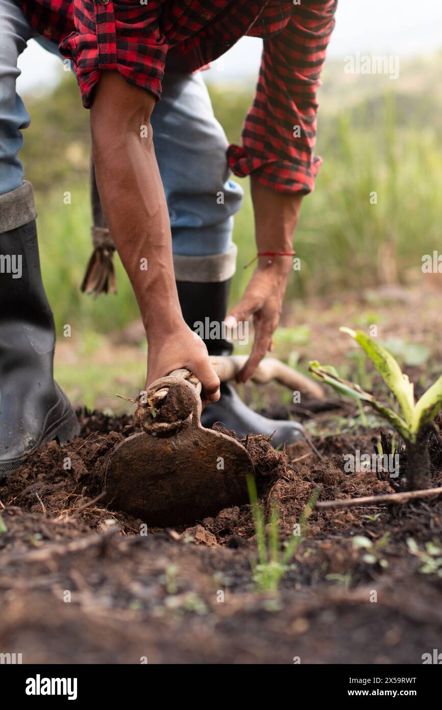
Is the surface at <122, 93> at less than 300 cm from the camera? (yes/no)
yes
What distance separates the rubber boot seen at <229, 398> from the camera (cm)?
164.0 cm
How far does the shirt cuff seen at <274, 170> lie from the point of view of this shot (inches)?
61.1 in
